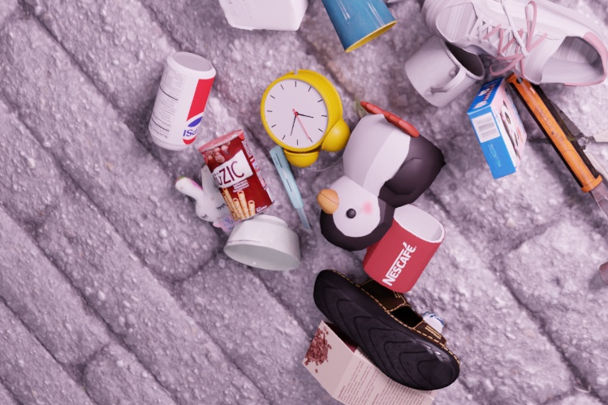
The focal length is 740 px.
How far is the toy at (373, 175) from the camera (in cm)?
99.1
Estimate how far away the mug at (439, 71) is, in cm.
93.8
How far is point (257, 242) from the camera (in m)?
1.10
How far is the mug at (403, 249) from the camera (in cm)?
106.5
